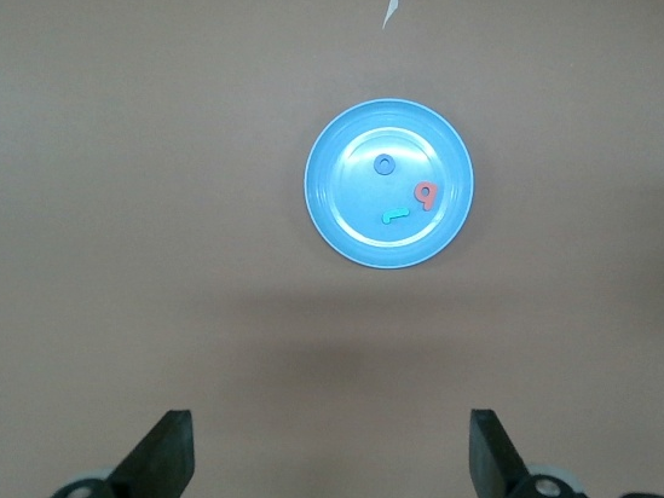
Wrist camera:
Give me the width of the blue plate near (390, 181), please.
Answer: 19.7 centimeters
